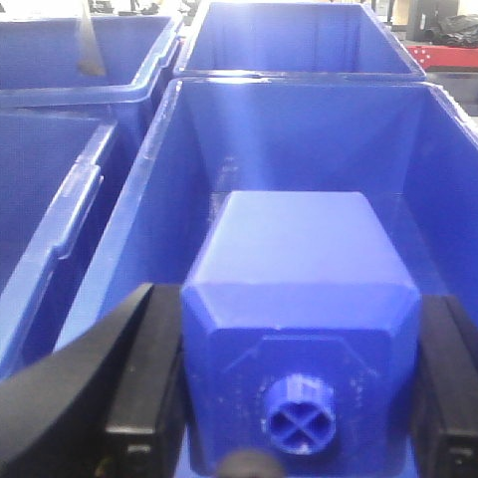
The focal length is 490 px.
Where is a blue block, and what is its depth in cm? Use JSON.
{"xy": [301, 300], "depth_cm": 8.2}
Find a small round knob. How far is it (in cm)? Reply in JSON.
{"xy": [298, 410], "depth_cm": 8.3}
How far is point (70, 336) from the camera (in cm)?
27.8
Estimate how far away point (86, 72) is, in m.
0.813
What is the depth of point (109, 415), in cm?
7.7
